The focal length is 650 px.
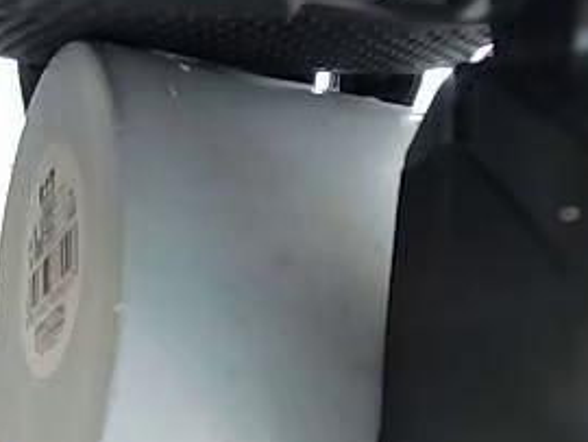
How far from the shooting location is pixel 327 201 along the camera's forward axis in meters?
0.070

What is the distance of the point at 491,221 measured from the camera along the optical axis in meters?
0.054

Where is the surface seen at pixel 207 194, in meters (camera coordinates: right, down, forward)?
(-0.008, -0.002, 0.064)

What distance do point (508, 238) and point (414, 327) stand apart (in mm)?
14

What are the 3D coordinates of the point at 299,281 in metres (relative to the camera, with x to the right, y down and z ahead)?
(0.001, 0.006, 0.066)

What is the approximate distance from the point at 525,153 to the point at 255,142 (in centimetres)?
2.8

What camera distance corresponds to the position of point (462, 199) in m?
0.056

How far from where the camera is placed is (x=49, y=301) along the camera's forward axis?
0.232 ft

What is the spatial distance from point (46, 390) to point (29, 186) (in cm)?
2.6

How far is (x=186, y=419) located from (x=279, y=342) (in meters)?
0.012

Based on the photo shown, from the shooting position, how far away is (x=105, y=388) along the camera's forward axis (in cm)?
5.8

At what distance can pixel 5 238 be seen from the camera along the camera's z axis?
8.4 cm

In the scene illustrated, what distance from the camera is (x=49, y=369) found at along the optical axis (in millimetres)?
69

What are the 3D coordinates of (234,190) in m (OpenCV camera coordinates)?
(-0.006, -0.003, 0.065)

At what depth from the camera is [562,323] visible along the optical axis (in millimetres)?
49

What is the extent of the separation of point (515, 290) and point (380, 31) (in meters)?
0.030

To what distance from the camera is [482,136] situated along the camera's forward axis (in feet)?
0.179
